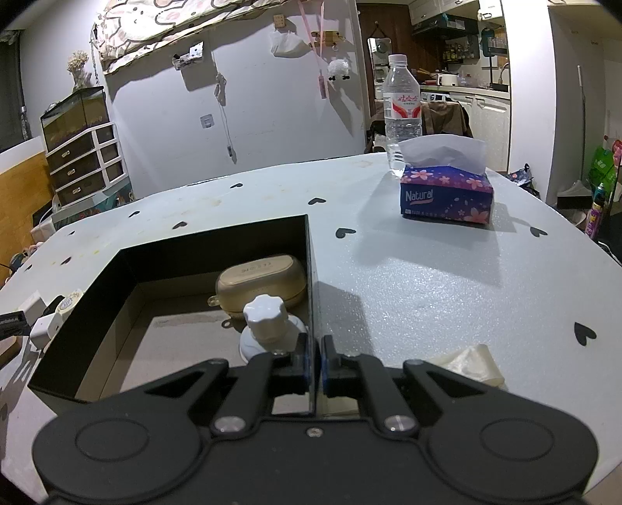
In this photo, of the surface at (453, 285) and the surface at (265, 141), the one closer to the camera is the surface at (453, 285).
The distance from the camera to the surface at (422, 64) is 248.2 centimeters.
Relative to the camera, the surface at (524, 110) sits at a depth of 118.3 centimeters.
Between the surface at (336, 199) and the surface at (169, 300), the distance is 27.4 centimeters.
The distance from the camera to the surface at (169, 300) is 26.9 centimeters.
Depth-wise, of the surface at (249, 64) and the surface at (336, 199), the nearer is the surface at (336, 199).
